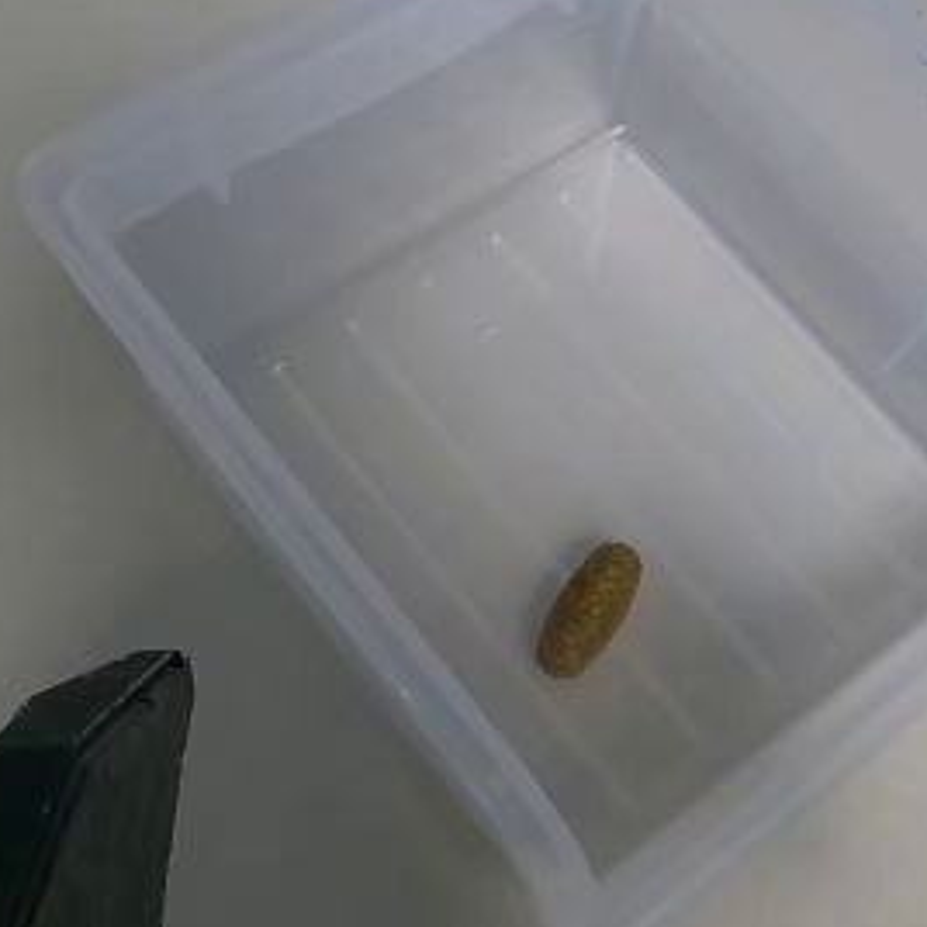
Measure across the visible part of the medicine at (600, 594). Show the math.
Physical size ≈ 2.1 cm
Endpoints: (546, 675), (631, 548)
Apparent size = √((631 − 546)² + (675 − 548)²) = 153 px
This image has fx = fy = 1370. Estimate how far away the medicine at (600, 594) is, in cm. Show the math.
Depth = focal length × physical size / apparent size = 1370 × 2.1 / 153 = 18.8 cm
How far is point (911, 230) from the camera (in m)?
0.200
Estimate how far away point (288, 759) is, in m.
0.180
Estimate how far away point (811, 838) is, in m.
0.179
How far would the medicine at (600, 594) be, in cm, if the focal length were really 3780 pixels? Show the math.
Depth = focal length × physical size / apparent size = 3780 × 2.1 / 153 = 51.9 cm
